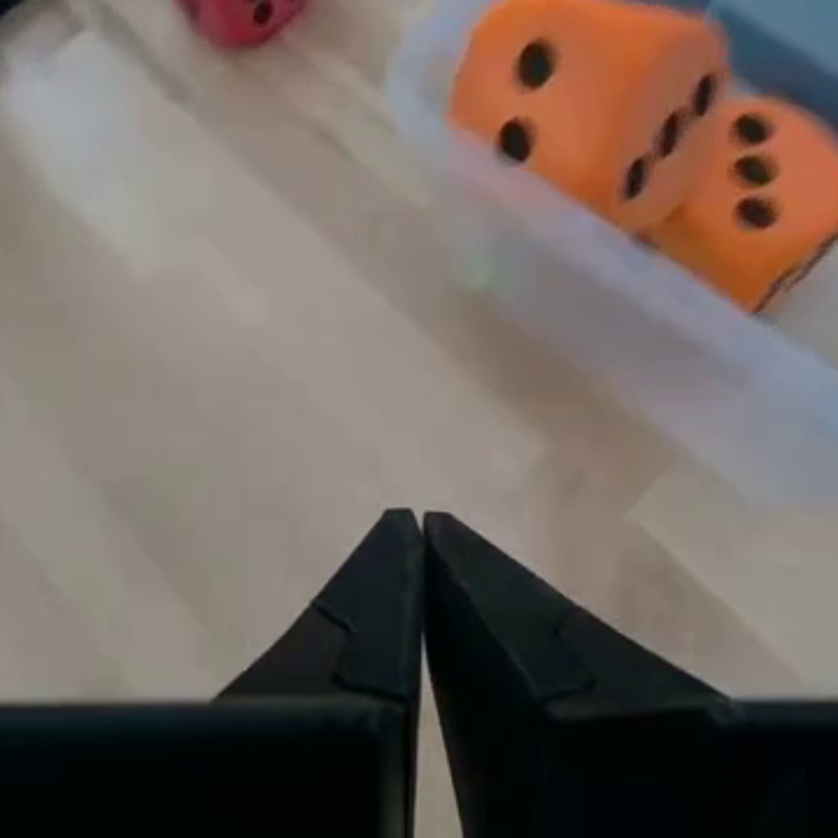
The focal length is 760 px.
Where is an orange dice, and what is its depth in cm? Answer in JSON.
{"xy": [587, 84], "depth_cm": 27.0}
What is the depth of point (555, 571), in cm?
36.1
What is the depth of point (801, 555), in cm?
35.0
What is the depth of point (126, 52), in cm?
50.6
